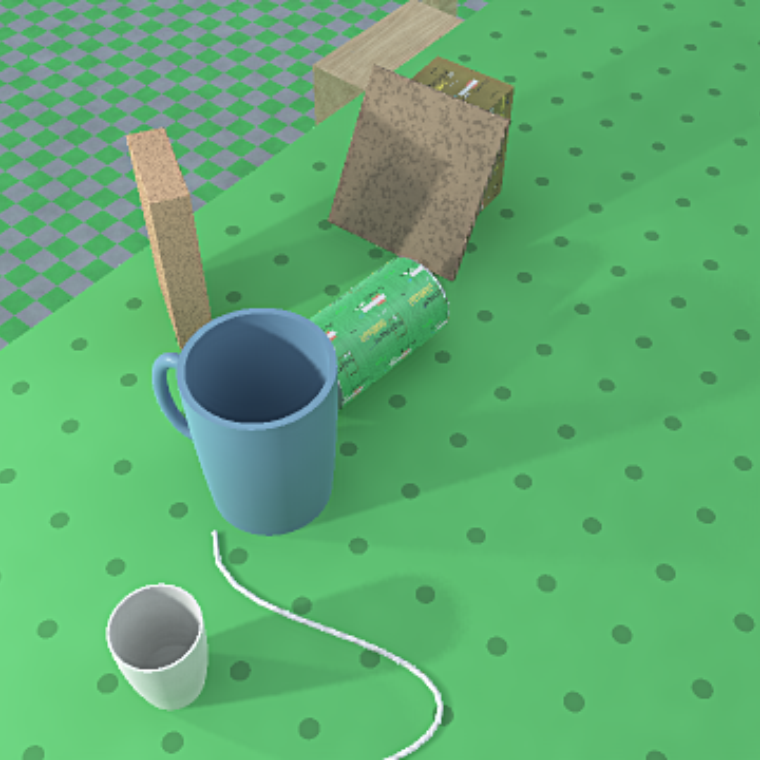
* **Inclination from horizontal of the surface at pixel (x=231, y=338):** 89°
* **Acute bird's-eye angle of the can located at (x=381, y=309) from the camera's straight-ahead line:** 43°
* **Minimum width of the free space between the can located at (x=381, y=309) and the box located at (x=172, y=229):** 66 mm
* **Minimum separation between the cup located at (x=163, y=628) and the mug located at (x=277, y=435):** 79 mm
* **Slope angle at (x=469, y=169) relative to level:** 60°
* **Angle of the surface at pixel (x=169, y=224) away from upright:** 0°
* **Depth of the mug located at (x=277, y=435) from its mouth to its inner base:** 126 mm
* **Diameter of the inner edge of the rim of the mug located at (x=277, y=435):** 87 mm
